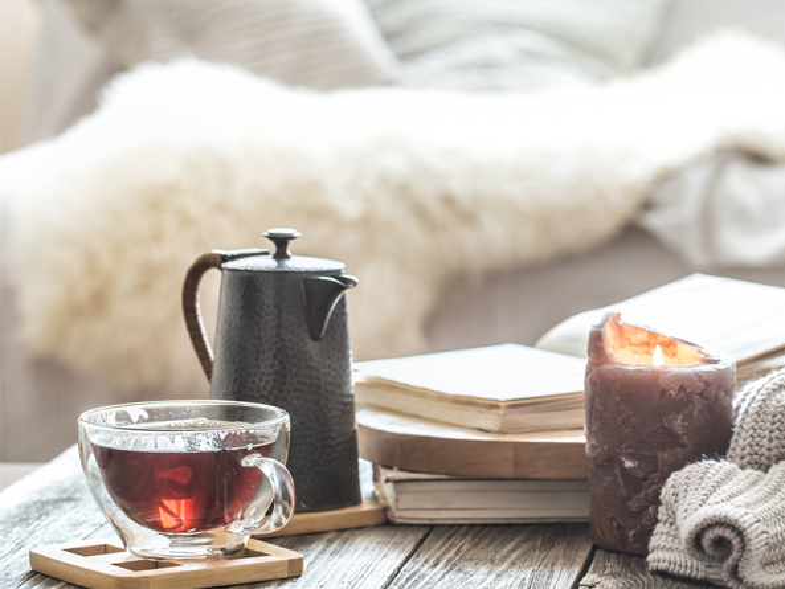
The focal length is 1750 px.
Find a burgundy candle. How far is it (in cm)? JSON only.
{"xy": [647, 425], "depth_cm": 84.2}
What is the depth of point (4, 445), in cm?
152.1
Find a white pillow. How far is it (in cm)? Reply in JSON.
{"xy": [512, 5], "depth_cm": 222.7}
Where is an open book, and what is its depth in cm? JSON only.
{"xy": [561, 373], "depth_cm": 98.2}
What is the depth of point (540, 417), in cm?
92.9
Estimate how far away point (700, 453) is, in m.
0.848
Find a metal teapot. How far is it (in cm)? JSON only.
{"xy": [286, 356], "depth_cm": 89.0}
